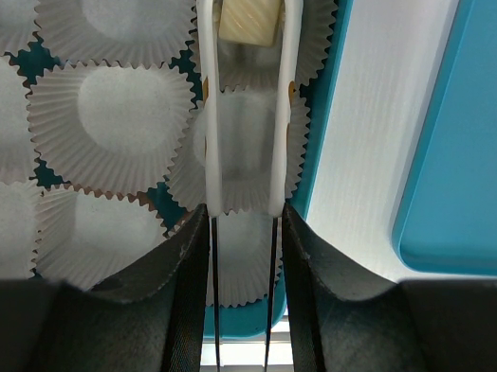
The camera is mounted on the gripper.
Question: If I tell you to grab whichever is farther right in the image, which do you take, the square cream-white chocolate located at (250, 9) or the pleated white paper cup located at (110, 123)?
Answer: the square cream-white chocolate

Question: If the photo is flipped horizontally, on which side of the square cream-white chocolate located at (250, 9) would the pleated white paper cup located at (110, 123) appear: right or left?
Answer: right

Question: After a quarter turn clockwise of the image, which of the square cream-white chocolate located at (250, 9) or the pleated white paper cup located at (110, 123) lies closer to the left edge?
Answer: the pleated white paper cup

